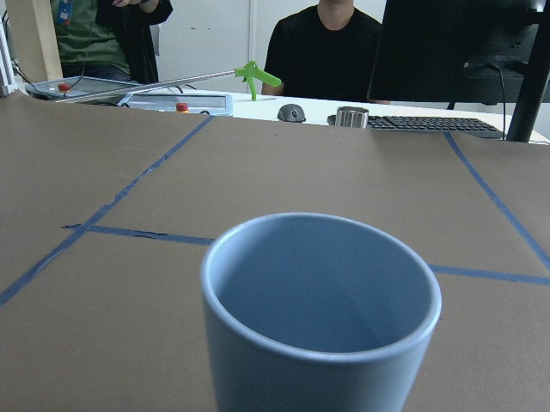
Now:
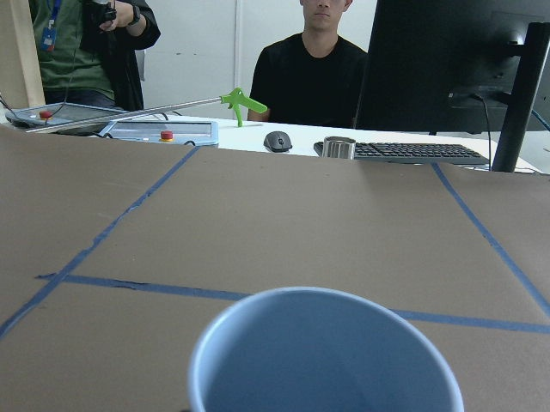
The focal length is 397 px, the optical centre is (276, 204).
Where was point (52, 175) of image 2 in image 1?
[74, 140]
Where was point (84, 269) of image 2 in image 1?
[107, 221]
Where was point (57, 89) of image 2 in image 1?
[74, 63]
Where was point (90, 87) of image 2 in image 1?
[106, 61]
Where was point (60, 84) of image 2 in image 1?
[77, 58]
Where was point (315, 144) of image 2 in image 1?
[329, 117]
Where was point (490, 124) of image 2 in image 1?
[505, 95]
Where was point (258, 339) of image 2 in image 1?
[268, 256]
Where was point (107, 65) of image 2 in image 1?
[122, 39]
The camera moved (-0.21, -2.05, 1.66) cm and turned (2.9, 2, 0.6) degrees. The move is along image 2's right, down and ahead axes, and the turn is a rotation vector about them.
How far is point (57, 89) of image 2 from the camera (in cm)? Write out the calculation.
Match in image 1: (74, 63)
Lens distortion: small
With the camera's turn undone = (74, 63) rotated by (-2.9, -2, -0.6) degrees = (58, 85)
Parallax in y = 85 - 89 = -4 px, too small to triangulate
Depth ≈ 151.7 cm
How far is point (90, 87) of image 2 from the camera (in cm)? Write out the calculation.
Match in image 1: (106, 61)
Lens distortion: small
With the camera's turn undone = (106, 61) rotated by (-2.9, -2, -0.6) degrees = (91, 83)
Parallax in y = 83 - 87 = -4 px, too small to triangulate
Depth ≈ 157.2 cm
